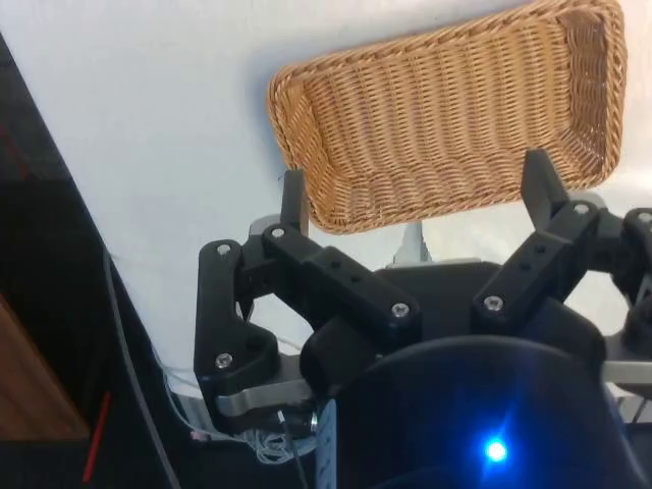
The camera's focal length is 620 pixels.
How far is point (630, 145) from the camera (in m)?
0.637
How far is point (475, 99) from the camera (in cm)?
58.4
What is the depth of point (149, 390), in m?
1.075
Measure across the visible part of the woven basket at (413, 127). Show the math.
Physical size ≈ 29.8 cm
Opposite edges: (282, 148), (625, 82)
Size in the image = √((625 - 282)² + (148 - 82)²) = 349 px
